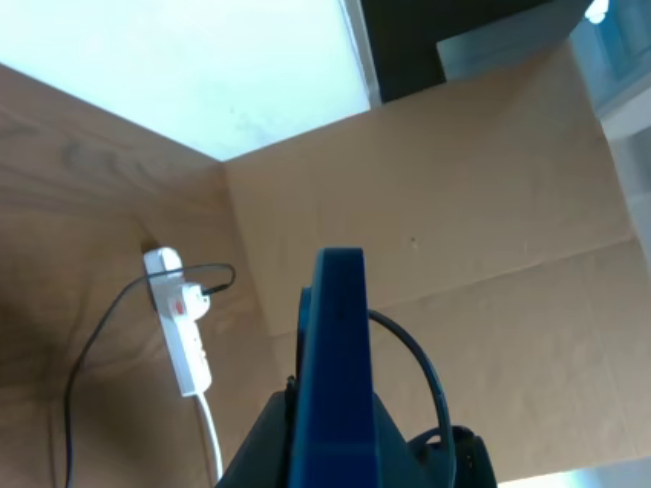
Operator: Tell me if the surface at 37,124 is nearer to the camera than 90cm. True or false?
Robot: true
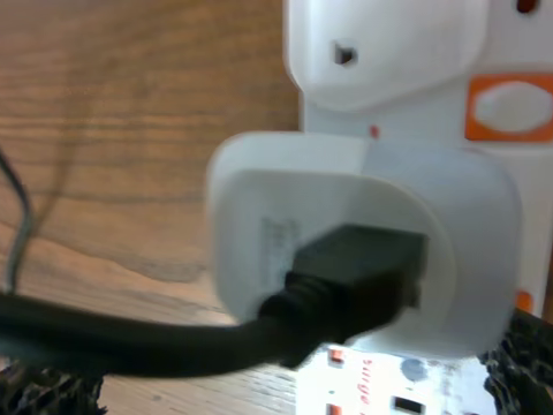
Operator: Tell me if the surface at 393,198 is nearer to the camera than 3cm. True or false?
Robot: false
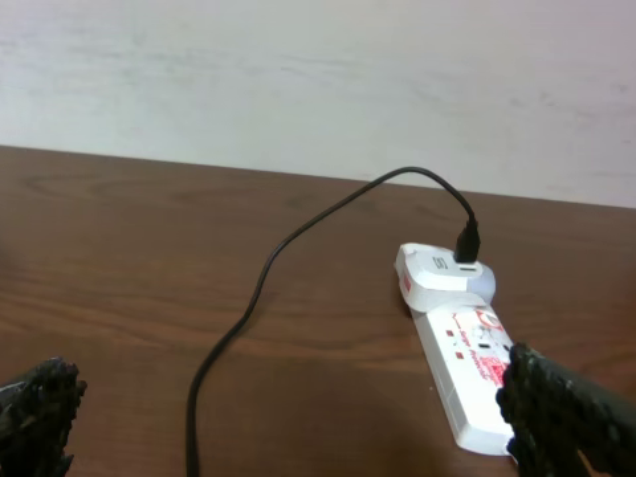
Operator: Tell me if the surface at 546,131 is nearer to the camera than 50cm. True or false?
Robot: false
